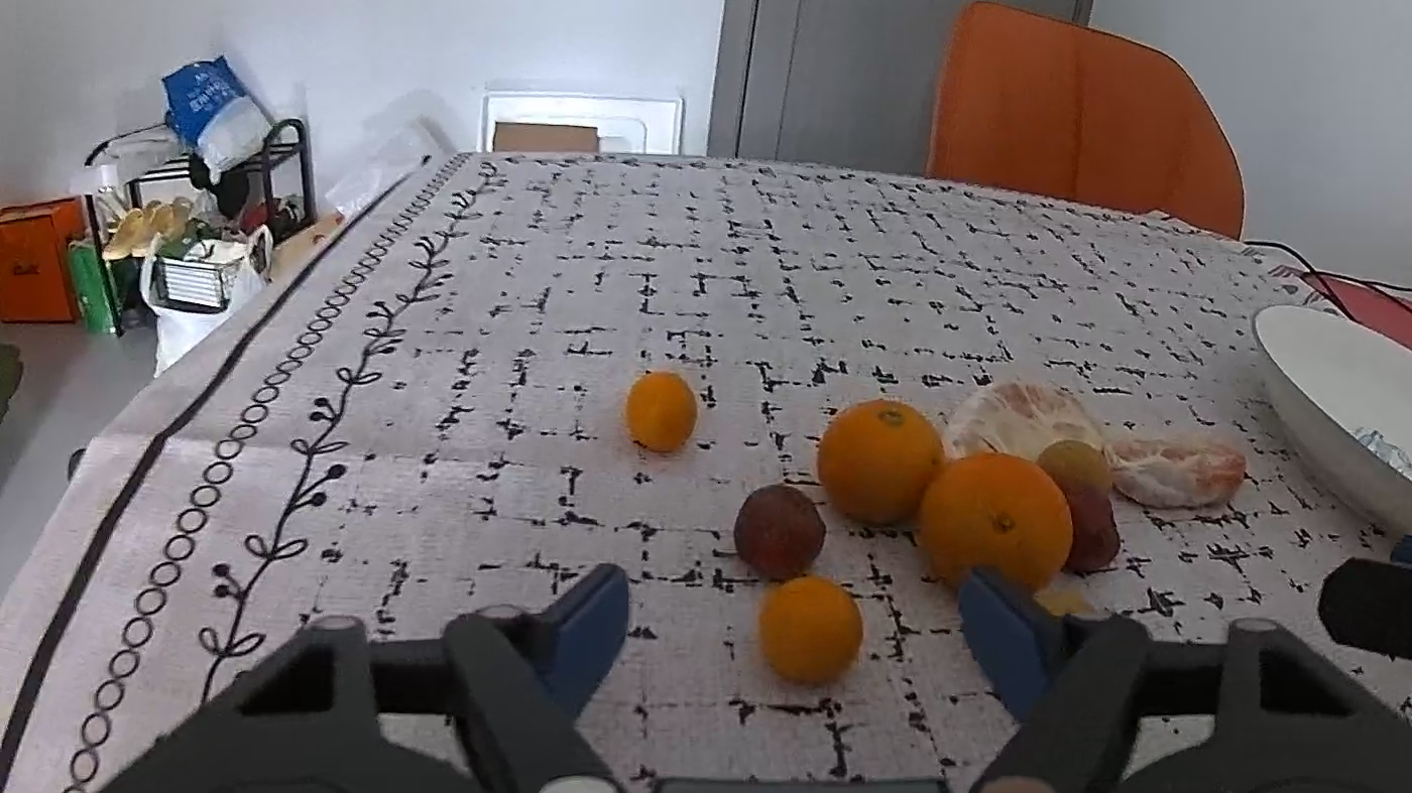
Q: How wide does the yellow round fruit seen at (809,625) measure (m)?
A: ~0.024m
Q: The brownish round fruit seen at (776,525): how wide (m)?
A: ~0.024m
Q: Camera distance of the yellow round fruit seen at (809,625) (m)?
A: ~0.166m
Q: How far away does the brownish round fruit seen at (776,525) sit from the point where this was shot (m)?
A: ~0.194m
